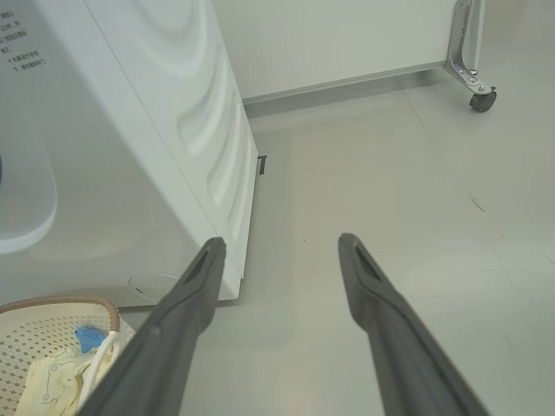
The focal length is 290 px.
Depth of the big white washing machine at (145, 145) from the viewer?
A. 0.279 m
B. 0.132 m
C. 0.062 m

A. 0.279 m

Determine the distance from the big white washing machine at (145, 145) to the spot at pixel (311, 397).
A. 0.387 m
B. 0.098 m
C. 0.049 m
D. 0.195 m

A. 0.387 m

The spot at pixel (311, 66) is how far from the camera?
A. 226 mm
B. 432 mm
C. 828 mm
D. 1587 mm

C. 828 mm

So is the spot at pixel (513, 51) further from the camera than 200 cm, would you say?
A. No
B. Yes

A. No

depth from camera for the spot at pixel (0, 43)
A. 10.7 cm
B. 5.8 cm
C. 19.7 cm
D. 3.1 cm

C. 19.7 cm

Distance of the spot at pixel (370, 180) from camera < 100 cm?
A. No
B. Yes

B. Yes

